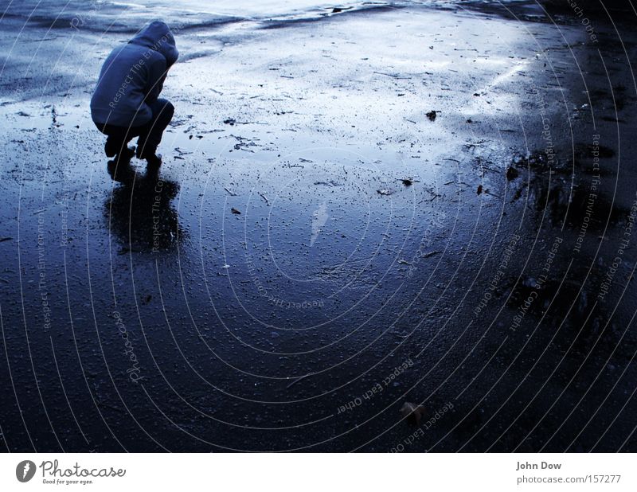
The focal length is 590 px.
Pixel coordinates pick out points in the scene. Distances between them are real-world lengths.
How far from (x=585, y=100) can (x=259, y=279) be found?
5337 mm

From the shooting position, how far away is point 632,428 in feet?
8.30

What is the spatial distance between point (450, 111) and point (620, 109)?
6.74 ft

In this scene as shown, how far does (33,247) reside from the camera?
3.66 m

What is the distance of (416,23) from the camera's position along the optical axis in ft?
37.2

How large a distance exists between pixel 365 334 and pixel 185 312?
962mm

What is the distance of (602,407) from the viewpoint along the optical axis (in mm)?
2645

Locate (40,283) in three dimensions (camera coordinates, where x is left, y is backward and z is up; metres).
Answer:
(1.56, -3.33, -0.21)

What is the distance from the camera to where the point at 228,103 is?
20.7ft

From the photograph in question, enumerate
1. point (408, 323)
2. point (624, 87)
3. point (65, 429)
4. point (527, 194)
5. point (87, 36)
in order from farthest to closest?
point (87, 36) → point (624, 87) → point (527, 194) → point (408, 323) → point (65, 429)

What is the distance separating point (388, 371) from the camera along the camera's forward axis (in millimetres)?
2826

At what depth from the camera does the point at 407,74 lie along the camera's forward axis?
773 cm

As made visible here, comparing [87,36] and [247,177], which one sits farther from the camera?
[87,36]

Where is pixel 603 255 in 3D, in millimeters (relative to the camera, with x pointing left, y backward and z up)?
(-1838, -3838, -59)

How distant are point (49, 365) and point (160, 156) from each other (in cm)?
258

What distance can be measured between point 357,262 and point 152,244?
1.31 m

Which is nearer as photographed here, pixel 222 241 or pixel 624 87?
pixel 222 241

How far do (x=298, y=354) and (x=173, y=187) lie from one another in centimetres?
212

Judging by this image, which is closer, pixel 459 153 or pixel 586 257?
pixel 586 257

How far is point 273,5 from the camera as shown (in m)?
12.6

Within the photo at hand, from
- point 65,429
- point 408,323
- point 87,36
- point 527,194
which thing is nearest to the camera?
point 65,429

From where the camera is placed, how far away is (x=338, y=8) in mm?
12523

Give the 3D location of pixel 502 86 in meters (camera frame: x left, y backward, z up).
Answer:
(-2.29, -7.43, 2.00)
